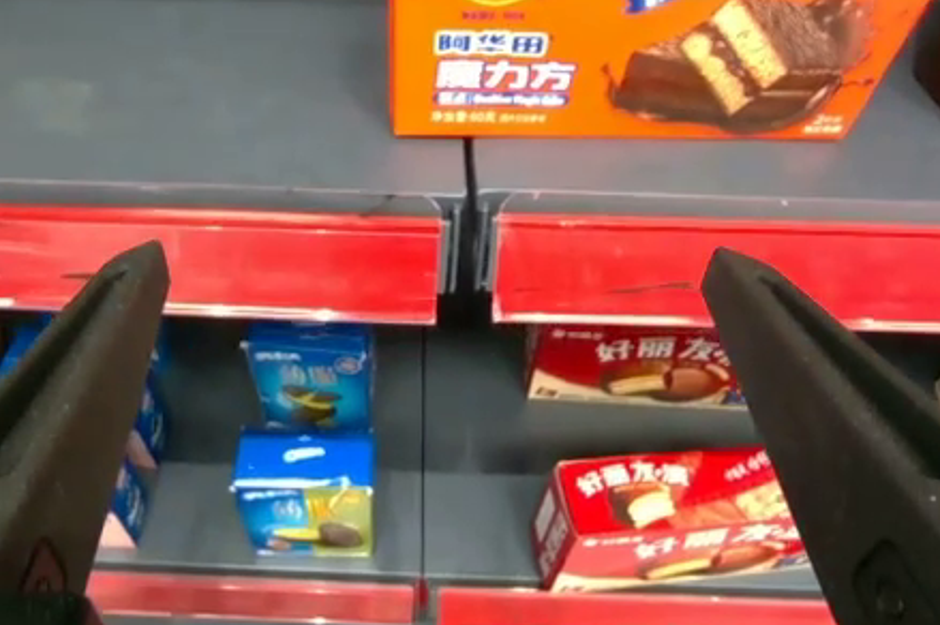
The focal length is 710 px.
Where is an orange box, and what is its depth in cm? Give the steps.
Location: (677, 20)
Opposite edges: (392, 21), (915, 21)
Span in the image = 915 − 392 = 523 px
Physical span ≈ 16.9 cm
Distance = focal length × physical span / span in the image = 710 × 16.9 / 523 = 22.9 cm
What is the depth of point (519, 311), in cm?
25.4
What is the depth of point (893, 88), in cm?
28.7
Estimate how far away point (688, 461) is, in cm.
48.8
